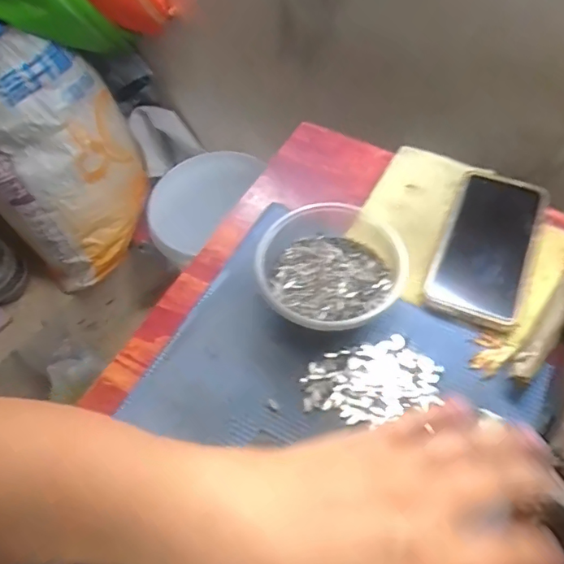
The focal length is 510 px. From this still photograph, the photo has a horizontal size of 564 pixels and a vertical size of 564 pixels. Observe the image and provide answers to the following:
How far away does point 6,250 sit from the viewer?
105.8 cm

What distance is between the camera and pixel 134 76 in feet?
3.69

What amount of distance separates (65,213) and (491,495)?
92.0 centimetres

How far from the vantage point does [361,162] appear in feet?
1.73

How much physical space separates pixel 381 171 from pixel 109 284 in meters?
0.79

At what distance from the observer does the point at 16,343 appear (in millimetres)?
1068

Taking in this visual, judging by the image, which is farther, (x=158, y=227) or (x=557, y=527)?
(x=158, y=227)

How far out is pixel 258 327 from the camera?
0.41 metres

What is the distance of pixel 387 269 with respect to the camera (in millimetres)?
412

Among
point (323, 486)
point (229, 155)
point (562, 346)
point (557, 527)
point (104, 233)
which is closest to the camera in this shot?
point (323, 486)

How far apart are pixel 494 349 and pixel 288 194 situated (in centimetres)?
24.4

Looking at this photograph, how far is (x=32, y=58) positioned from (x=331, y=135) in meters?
0.60

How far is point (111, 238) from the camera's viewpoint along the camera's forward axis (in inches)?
40.69

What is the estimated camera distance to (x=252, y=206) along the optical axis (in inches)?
20.04

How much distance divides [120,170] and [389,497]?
0.93 m

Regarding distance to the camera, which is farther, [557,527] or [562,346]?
[562,346]

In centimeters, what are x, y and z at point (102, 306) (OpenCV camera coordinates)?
(-40.4, 5.6, 116.1)

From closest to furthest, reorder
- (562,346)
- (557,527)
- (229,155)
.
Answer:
(557,527), (562,346), (229,155)

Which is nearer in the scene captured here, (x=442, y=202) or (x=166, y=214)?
(x=442, y=202)

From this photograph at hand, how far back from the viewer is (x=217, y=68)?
49.25 inches

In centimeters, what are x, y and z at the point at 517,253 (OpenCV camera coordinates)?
(20.1, -2.4, 43.3)

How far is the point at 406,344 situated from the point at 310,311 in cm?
8.0

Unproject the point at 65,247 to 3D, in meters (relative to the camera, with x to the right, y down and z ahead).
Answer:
(-0.425, -0.068, 1.012)
